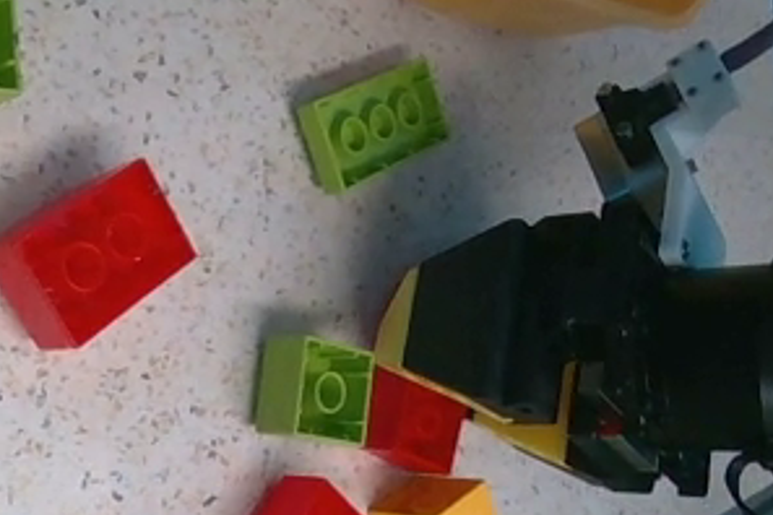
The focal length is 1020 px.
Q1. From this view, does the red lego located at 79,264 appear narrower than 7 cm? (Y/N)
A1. Y

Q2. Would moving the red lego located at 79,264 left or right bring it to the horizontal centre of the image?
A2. right

